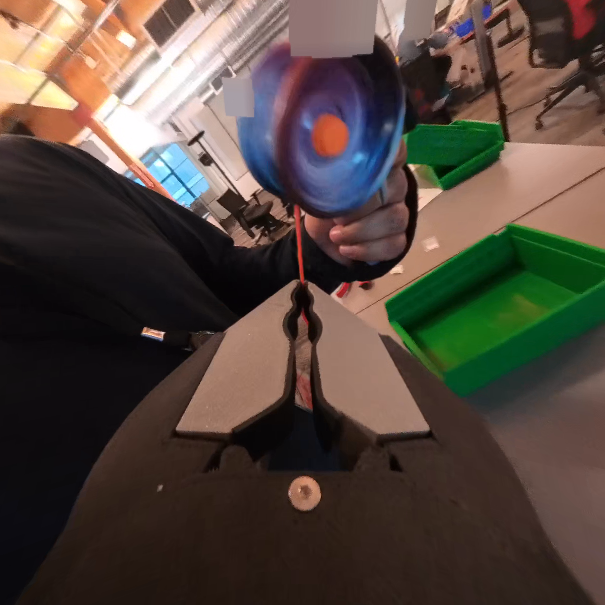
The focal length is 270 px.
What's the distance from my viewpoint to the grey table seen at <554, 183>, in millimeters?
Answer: 665 mm
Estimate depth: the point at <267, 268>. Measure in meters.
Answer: 0.371 m
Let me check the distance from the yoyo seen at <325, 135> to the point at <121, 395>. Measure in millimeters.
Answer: 229 mm
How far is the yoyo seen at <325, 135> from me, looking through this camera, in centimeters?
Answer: 10.1 cm
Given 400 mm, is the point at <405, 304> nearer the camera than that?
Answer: No
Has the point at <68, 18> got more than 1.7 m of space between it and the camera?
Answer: Yes
